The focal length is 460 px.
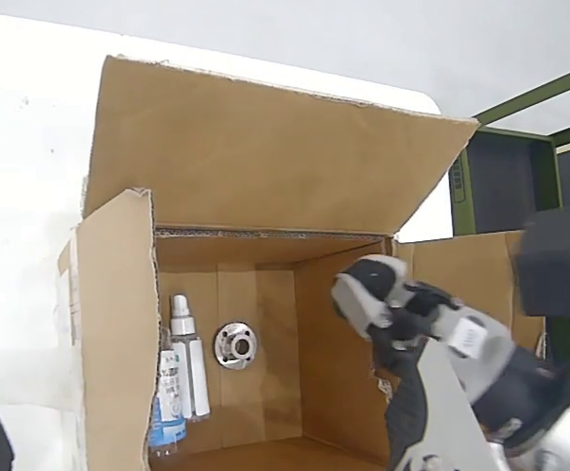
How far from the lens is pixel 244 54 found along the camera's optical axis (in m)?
1.385

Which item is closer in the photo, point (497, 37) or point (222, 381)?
point (222, 381)

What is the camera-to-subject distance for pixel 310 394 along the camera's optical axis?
55.4 cm

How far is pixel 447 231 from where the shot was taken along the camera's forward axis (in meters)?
0.778

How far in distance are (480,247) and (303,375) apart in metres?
0.246

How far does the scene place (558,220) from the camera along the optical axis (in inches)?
10.45

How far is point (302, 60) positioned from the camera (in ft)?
4.944

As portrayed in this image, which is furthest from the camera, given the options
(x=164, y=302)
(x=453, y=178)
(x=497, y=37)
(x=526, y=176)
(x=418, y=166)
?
(x=497, y=37)

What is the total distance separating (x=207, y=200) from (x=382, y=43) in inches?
60.49

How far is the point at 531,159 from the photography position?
1.270m

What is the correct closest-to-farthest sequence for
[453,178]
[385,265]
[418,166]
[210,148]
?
1. [210,148]
2. [385,265]
3. [418,166]
4. [453,178]

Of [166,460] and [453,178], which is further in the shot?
[453,178]

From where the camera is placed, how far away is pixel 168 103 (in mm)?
277

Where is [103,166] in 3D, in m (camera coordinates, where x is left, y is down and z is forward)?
(0.115, -0.046, 0.284)

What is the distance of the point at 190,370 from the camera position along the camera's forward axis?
464 millimetres

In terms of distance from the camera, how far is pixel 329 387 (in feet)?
1.730

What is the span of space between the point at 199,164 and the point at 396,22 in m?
1.654

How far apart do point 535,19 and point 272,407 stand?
2.351 m

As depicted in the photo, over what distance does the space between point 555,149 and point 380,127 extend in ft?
3.521

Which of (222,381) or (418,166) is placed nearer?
(418,166)

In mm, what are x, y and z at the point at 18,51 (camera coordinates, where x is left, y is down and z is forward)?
(277, -197, 461)

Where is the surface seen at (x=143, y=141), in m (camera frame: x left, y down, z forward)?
(0.088, -0.060, 0.286)

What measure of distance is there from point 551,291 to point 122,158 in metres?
0.246
